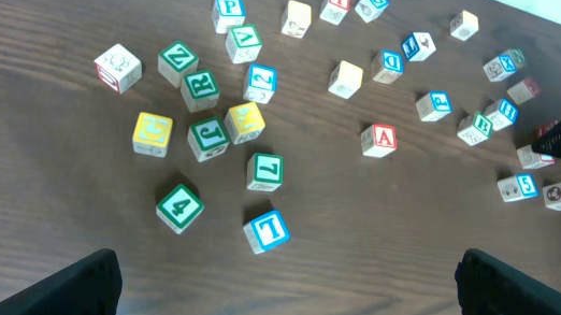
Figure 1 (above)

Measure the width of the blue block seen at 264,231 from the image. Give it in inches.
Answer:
approx. 1.5 inches
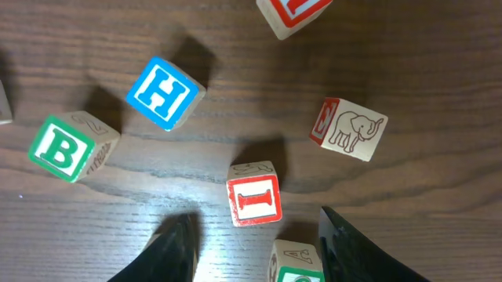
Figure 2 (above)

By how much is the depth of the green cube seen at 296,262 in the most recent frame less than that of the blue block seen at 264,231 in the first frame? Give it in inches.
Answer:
6.3 inches
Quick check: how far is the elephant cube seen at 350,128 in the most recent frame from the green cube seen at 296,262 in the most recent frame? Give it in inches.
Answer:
approx. 3.6 inches
